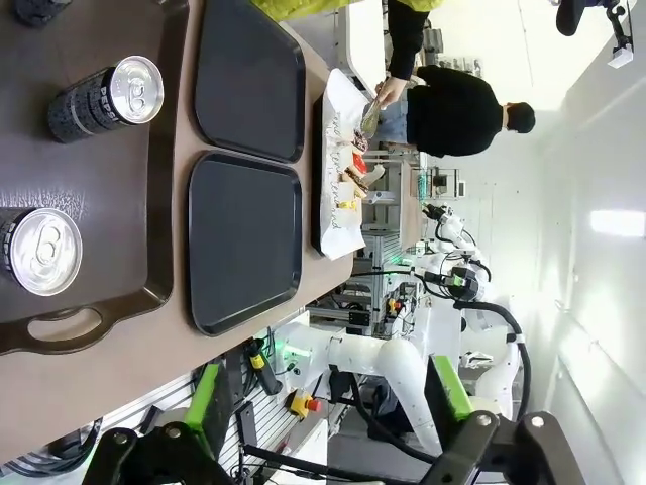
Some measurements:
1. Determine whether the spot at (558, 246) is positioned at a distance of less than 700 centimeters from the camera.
yes
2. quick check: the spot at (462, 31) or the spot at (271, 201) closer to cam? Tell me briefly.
The spot at (271, 201), it seems.
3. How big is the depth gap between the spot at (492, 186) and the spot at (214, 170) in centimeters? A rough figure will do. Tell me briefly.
387 centimeters more distance.
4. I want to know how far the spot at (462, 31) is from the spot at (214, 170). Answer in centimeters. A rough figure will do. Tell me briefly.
Somewhere around 445 centimeters.
